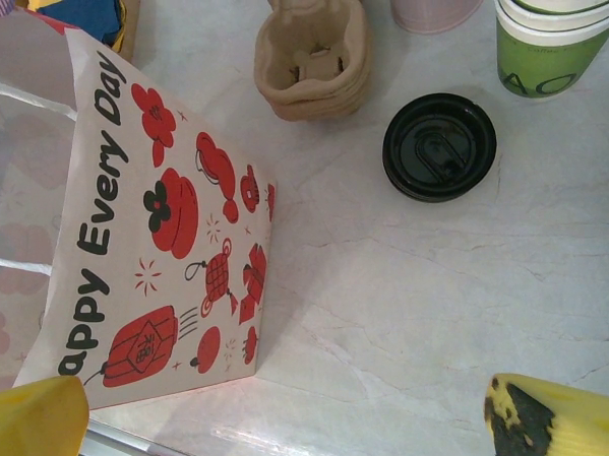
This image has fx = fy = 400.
Which is it for the bag at pixel (151, 234) to reach the loose black lid at pixel (438, 147): farther from the camera, or closer to it? Return JSON.
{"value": "farther"}
moving the bag at pixel (151, 234) right: does that increase its distance from the gripper? Return JSON.
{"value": false}
To be centred horizontally in the shot, must the loose black lid at pixel (438, 147) move to the right or to the left? Return JSON.
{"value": "left"}
Judging by the image, which way, down or up, should the loose black lid at pixel (438, 147) go to reach the bag at pixel (151, 234)? Return JSON.
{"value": "down"}
